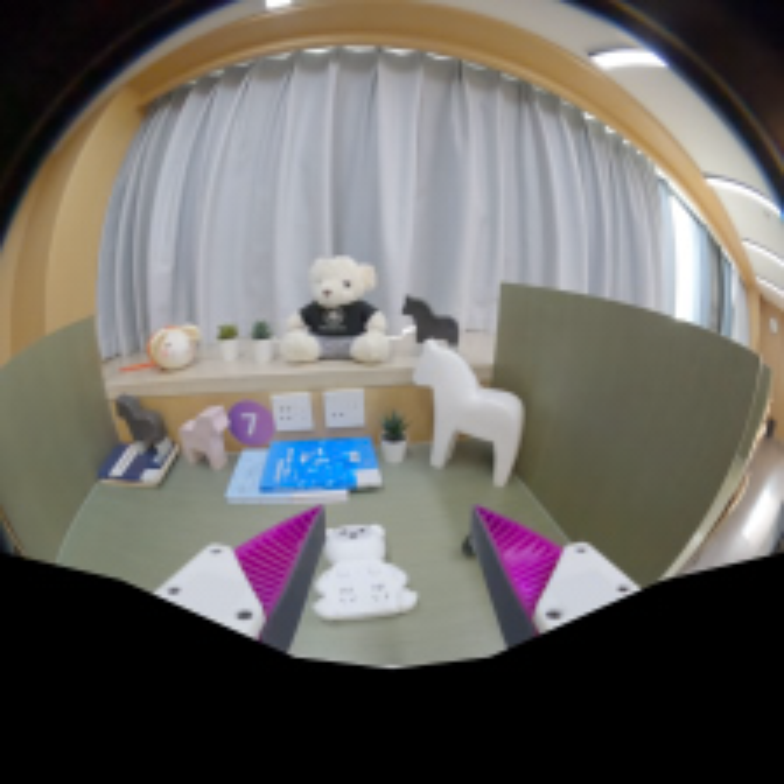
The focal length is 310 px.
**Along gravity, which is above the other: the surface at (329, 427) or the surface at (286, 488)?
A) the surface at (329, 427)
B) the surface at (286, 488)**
A)

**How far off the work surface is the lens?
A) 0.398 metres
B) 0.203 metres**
A)

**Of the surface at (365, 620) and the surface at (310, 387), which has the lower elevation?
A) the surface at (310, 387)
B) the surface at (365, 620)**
B)

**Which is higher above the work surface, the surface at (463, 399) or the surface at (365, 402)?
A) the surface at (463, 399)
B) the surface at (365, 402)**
A)

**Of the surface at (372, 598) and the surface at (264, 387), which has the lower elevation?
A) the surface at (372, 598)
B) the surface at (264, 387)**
A)

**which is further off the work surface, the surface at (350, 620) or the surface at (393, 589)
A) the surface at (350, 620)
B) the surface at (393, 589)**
B)

